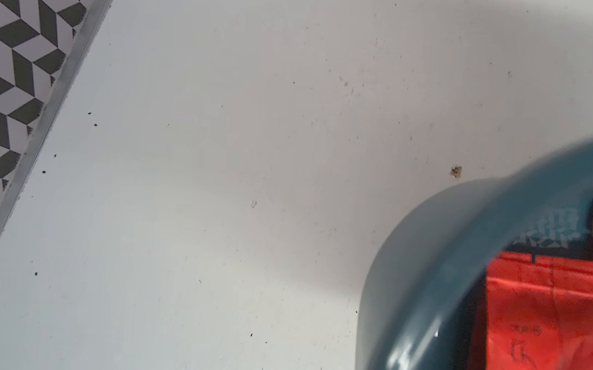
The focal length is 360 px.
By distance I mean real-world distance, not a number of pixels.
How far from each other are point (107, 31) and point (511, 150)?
36.7 centimetres

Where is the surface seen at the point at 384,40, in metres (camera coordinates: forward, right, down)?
(0.311, 0.079, -0.119)

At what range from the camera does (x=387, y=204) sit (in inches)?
11.22

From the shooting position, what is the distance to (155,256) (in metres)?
0.297

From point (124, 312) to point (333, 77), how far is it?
9.48 inches

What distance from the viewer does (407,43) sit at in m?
0.309

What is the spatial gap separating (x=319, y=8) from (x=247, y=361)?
281 millimetres

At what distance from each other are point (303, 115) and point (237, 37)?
92 mm

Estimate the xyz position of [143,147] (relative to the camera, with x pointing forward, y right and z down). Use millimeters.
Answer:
(315, -125, -29)

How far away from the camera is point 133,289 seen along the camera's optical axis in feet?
0.963

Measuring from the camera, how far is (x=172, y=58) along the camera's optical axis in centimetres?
32.9

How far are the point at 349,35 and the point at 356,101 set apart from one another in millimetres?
59

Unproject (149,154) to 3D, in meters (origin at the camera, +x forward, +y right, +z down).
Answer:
(0.313, -0.119, -0.024)

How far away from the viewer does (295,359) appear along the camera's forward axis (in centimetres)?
27.2

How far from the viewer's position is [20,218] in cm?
31.8

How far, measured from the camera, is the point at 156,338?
0.936ft

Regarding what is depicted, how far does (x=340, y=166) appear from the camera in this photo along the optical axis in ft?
0.965

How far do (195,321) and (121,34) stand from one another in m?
0.245
